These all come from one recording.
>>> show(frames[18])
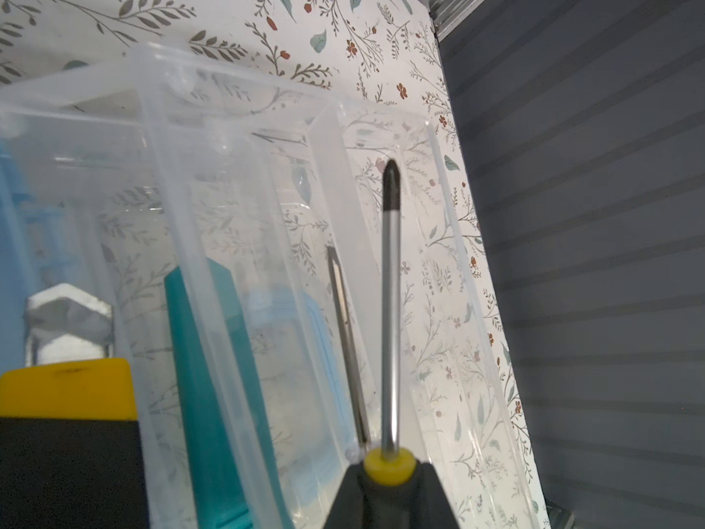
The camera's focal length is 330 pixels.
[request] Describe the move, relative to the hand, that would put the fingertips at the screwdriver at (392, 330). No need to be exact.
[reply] It needs 0.00 m to the right, 0.04 m up and 0.01 m forward.
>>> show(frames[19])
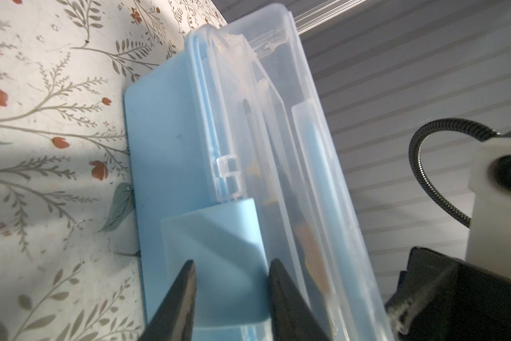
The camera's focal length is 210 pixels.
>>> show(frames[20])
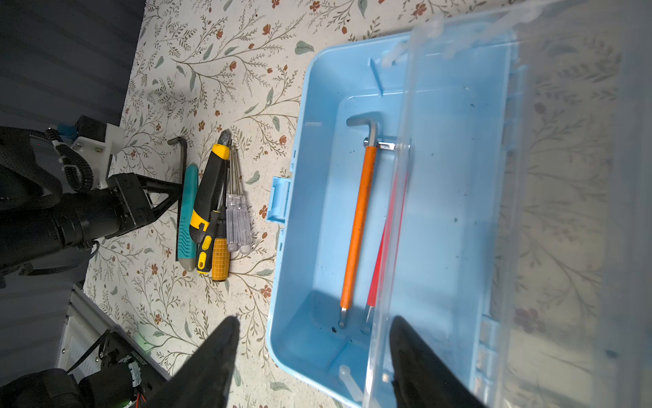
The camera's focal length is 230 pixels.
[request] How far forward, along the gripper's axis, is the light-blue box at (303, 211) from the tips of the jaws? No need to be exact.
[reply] The light-blue box at (303, 211) is 0.13 m ahead.
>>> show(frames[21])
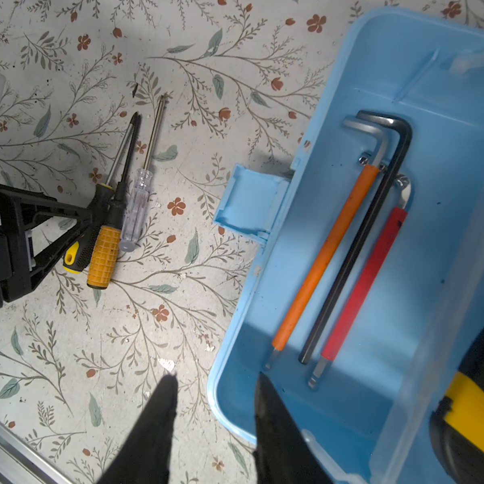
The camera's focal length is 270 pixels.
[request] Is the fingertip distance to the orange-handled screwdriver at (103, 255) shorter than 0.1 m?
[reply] No
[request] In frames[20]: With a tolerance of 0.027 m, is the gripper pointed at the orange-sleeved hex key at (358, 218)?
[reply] No
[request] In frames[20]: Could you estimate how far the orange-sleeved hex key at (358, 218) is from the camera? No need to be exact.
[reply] Its depth is about 0.23 m.
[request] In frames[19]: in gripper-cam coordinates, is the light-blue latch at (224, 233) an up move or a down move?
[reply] Needs to go up.
